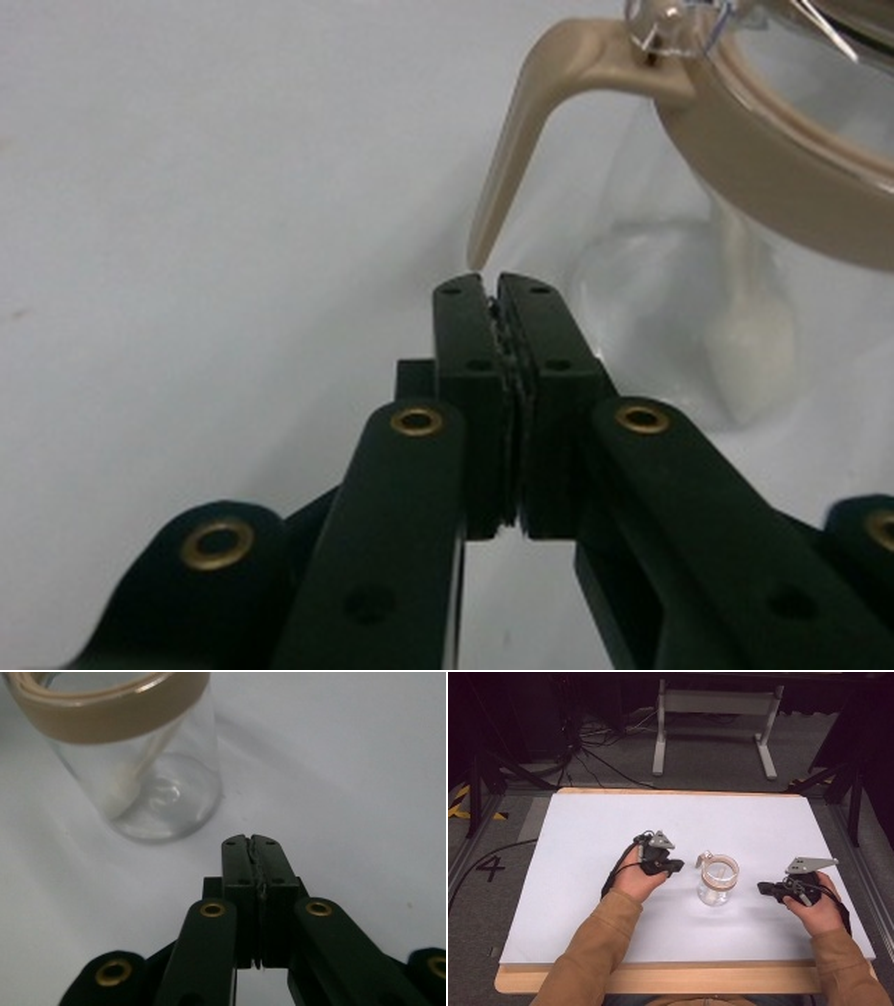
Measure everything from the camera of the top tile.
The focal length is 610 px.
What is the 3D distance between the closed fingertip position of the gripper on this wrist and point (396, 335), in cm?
7.1

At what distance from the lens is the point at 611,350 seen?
0.596ft

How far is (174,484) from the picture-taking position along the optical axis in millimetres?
150

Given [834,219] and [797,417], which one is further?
[797,417]

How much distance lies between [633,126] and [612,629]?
0.21 m

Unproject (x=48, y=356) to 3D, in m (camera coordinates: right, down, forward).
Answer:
(-0.108, 0.006, 0.164)

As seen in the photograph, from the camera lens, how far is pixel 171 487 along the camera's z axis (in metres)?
0.15

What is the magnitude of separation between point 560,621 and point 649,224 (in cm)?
13.3

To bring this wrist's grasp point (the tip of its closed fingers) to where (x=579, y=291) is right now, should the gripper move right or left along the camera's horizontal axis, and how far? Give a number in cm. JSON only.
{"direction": "right", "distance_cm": 3.2}

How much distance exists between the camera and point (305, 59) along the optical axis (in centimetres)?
23.9

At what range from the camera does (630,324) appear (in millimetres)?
186

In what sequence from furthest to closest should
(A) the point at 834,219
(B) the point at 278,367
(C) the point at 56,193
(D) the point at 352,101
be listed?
1. (D) the point at 352,101
2. (C) the point at 56,193
3. (B) the point at 278,367
4. (A) the point at 834,219

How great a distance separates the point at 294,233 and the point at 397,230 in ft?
0.11

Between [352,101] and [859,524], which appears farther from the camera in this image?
[352,101]

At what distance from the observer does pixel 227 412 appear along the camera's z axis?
0.16m

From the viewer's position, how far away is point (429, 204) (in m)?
0.21

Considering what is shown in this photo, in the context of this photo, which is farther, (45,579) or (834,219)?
(45,579)

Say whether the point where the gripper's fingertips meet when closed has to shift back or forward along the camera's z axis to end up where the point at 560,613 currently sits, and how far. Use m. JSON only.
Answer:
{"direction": "forward", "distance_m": 0.034}

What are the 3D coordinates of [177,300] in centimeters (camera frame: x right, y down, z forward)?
(-7.9, -1.0, 17.6)

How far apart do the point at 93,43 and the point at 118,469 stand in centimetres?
17.5

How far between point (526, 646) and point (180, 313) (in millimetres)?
128

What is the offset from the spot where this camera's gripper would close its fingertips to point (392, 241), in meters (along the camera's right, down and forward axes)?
(-0.027, -0.032, 0.084)

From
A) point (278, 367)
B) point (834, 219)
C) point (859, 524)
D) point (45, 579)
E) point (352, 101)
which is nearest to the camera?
point (859, 524)

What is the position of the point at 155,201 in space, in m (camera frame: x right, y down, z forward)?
(-0.094, -0.043, 0.194)

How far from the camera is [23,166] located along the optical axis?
19.6 cm

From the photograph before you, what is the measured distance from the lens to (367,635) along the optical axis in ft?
0.16

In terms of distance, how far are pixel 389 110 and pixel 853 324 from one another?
178 millimetres
